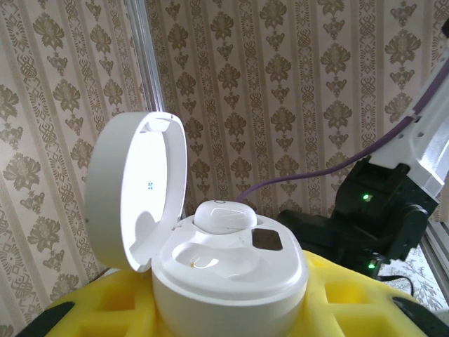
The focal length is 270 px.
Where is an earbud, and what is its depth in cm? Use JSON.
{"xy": [217, 217], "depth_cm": 8.7}
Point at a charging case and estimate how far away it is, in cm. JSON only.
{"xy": [237, 283], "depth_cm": 5.6}
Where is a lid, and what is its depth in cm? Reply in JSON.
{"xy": [122, 158], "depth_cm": 5.5}
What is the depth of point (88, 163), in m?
0.664
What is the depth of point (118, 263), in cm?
6.2
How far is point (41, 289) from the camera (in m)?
0.550
